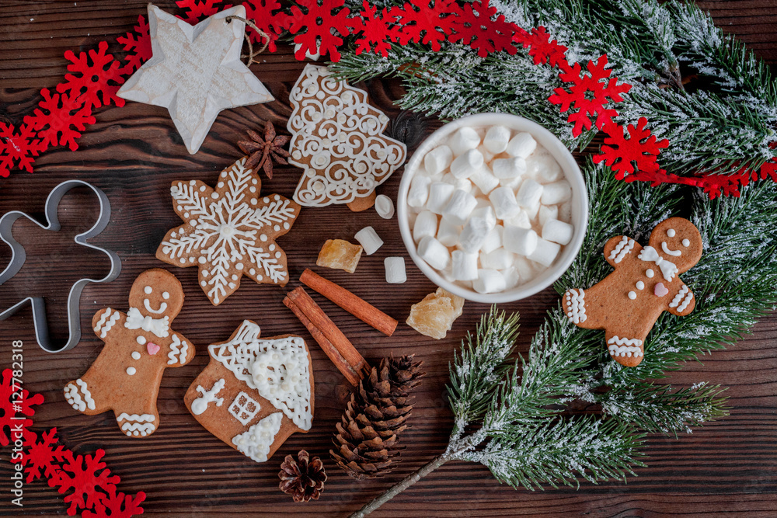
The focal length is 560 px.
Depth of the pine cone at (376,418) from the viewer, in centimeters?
about 32.0cm
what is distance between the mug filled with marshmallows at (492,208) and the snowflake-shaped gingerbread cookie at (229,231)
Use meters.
about 0.158m
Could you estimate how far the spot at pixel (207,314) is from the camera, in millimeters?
about 347mm
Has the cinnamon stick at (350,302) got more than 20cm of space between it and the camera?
yep
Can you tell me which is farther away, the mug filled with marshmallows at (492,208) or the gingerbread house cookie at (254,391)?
the gingerbread house cookie
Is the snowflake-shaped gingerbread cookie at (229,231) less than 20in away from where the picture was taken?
yep
